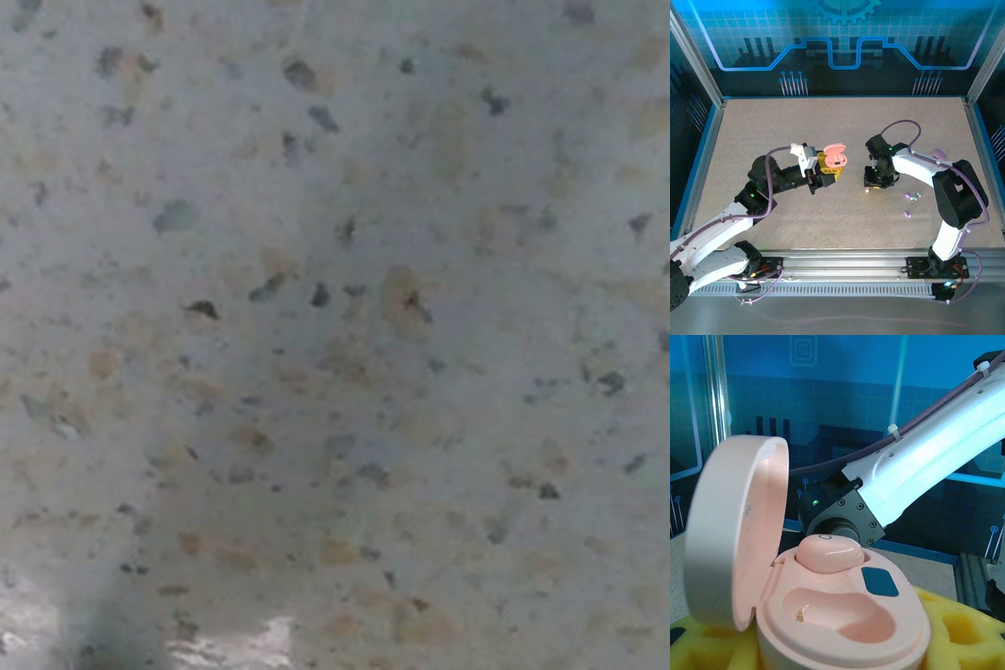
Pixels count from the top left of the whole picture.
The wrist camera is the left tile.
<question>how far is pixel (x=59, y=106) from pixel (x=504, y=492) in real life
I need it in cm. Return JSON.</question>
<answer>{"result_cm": 5.0}</answer>
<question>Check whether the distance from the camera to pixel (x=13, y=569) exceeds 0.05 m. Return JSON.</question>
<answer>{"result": true}</answer>
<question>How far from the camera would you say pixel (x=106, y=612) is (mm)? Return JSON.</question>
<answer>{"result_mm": 107}</answer>
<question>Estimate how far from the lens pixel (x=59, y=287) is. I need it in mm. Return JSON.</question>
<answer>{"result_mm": 99}</answer>
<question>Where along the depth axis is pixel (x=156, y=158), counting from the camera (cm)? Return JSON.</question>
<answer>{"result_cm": 9.6}</answer>
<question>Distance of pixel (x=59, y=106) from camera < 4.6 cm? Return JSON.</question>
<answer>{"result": false}</answer>
